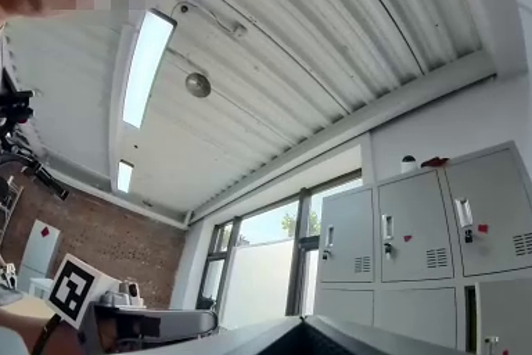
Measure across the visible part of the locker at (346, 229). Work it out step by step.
Real size ≈ 42.3 cm
Opposite edges: (346, 193), (346, 282)
Size in the image = 282 - 193 = 89 px
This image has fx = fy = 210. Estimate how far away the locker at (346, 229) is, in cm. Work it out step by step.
Depth = focal length * real size / size in the image = 210 * 42.3 / 89 = 99.8 cm
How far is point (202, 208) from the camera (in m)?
4.77
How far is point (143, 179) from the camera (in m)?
3.77
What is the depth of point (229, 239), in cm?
390.0
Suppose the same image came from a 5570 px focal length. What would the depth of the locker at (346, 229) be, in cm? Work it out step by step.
Depth = focal length * real size / size in the image = 5570 * 42.3 / 89 = 2647.3 cm
